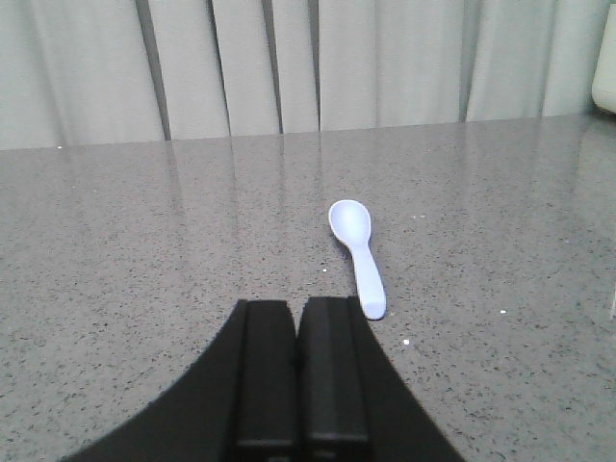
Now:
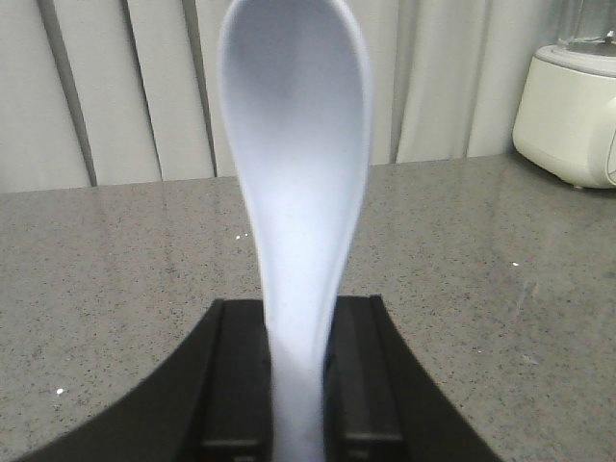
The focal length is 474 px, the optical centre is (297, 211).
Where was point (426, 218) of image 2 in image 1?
[501, 156]
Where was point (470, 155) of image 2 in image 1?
[546, 114]
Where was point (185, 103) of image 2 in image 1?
[255, 57]
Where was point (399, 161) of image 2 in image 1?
[469, 119]
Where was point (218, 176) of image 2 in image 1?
[283, 132]
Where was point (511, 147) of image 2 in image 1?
[591, 105]
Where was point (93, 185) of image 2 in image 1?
[167, 139]
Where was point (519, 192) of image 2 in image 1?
[602, 139]
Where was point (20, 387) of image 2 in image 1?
[96, 260]
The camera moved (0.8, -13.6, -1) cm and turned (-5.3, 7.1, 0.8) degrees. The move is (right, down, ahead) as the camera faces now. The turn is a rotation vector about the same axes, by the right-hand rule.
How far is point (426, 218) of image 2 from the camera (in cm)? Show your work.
Same point in image 1: (501, 156)
Lens distortion: small
Without the rotation = (501, 156) rotated by (5.3, -7.1, -0.8) degrees = (436, 112)
Disparity in y = 112 − 218 = -106 px
Pixels from centre = 112 − 211 = -99 px
Depth = (focal length × move down − pixels from centre × move ahead) / disparity = (474 × (-13.6) − (-99) × (-1)) / (-106) = (-6446.4 − 99) / (-106) = -6545.4 / (-106) = 61.7 cm
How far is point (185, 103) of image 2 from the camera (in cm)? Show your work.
Same point in image 1: (255, 57)
Lens distortion: small
Without the rotation = (255, 57) rotated by (5.3, -7.1, -0.8) degrees = (190, 4)
Disparity in y = 4 − 103 = -99 px
Pixels from centre = 4 − 211 = -207 px
Depth = (focal length × move down − pixels from centre × move ahead) / disparity = (474 × (-13.6) − (-207) × (-1)) / (-99) = (-6446.4 − 207) / (-99) = -6653.4 / (-99) = 67.2 cm
